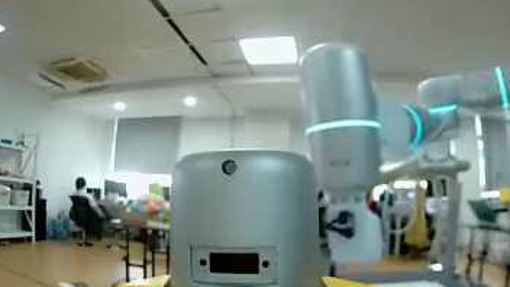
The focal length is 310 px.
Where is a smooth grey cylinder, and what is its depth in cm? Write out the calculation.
Position in the image: (339, 100)
Endpoints: (307, 123), (378, 114)
Apparent span = √((378 - 307)² + (123 - 114)²) = 72 px
Real span ≈ 9.2 cm
Depth = focal length × real span / apparent span = 310 × 9.2 / 72 = 39.6 cm
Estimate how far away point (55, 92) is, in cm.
447.8
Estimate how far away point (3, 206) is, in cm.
319.5
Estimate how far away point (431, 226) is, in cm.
363.1
